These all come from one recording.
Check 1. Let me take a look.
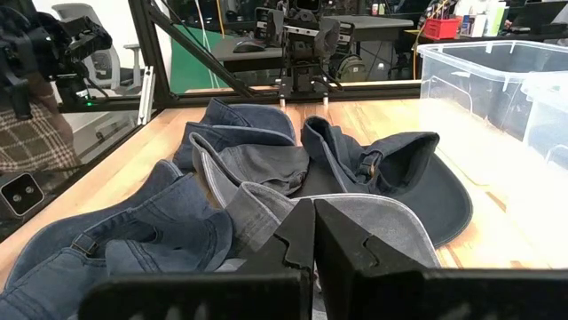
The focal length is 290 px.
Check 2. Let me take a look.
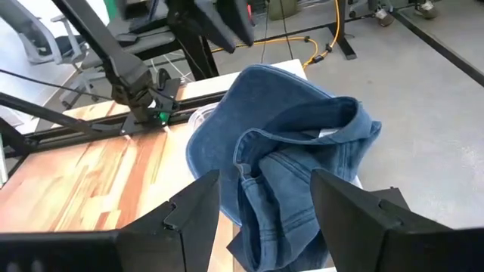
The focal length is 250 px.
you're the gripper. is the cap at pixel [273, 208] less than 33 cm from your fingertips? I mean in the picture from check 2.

yes

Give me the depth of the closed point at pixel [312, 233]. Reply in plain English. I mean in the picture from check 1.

It's roughly 7.6 cm from the lens.

